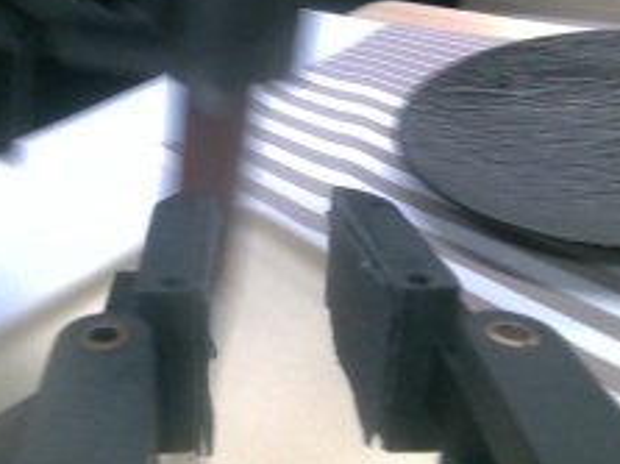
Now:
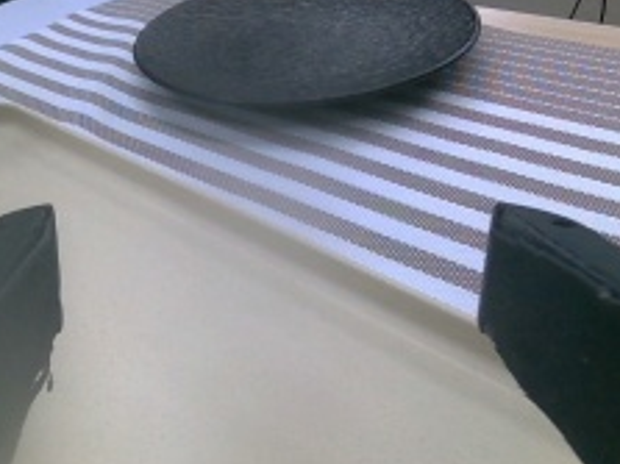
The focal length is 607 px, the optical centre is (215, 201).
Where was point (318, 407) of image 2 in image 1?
out of view
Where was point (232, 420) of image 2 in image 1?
out of view
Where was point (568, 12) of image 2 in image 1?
out of view
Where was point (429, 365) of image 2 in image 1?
out of view
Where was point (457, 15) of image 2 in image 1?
out of view
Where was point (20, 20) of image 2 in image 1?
hidden
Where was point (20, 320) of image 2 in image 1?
on the gripper
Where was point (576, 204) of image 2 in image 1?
out of view
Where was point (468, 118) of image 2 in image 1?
out of view
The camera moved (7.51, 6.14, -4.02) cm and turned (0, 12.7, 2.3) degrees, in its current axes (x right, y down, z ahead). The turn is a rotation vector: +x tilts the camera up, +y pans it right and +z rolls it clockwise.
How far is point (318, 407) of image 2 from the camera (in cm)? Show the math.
Same point in image 1: out of view, so can't triangulate
Depth ≈ 17.8 cm
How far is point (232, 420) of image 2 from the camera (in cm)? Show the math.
Same point in image 1: out of view, so can't triangulate
Depth ≈ 17.8 cm
